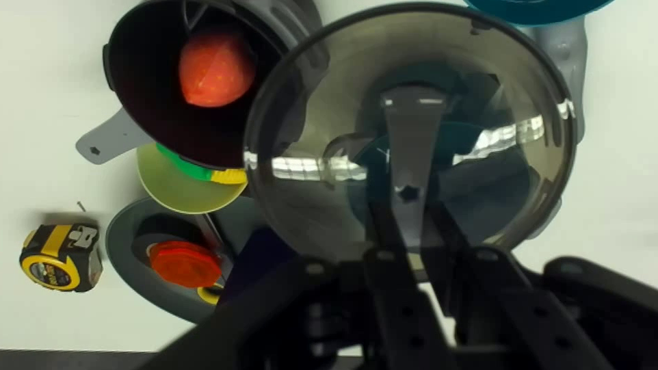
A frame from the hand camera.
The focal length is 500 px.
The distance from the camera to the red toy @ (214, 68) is 300 millimetres.
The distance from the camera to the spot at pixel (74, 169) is 454 millimetres.
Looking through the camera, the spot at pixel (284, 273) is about 119 millimetres away.
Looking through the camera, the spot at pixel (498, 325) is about 103 millimetres away.
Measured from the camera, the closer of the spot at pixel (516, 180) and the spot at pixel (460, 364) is the spot at pixel (460, 364).
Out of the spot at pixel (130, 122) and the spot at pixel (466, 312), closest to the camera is the spot at pixel (466, 312).
